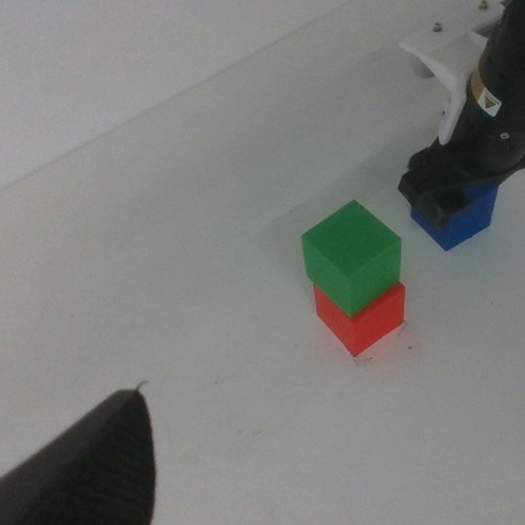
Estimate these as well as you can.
Input: The blue cube at (460, 218): nearer than 21 centimeters to the end effector's fingertips? Answer yes or no.
Output: No.
